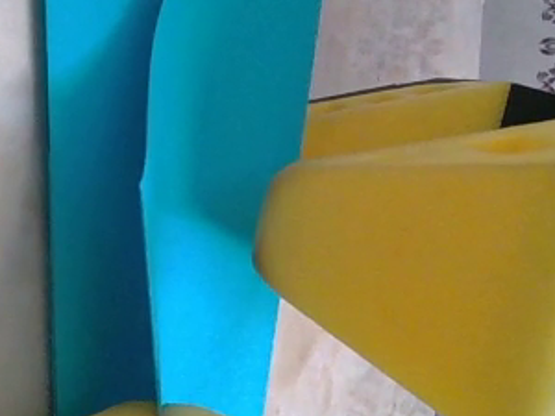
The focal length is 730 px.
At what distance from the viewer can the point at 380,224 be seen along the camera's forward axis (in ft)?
0.280

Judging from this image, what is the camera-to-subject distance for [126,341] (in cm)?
9.5

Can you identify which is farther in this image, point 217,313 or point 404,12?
point 404,12

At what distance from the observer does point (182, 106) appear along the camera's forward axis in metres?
0.095

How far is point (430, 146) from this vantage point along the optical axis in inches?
3.75

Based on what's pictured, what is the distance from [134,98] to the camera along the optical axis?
0.301ft

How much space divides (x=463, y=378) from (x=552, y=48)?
55.9 centimetres

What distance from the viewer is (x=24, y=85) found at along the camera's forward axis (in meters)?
0.081

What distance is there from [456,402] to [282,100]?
4.7 cm

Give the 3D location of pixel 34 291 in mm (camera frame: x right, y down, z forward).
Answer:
(-30, 10, 86)

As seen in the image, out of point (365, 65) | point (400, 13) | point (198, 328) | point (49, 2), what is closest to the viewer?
point (49, 2)

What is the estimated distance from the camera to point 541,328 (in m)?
0.079

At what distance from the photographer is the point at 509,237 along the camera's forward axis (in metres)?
0.080

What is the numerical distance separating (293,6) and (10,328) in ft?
0.192

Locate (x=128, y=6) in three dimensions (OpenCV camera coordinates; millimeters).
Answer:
(-19, -25, 89)

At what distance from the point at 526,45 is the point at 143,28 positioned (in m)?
0.552

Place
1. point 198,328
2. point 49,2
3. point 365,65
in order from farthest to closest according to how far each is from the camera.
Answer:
point 365,65 → point 198,328 → point 49,2

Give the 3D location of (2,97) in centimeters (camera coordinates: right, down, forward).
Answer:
(-3.1, -1.2, 7.7)

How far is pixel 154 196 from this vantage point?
9.2 cm

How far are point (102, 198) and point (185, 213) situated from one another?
12 millimetres

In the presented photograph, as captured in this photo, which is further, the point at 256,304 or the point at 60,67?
the point at 256,304

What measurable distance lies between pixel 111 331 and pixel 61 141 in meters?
0.026

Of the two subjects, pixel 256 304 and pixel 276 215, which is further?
pixel 256 304
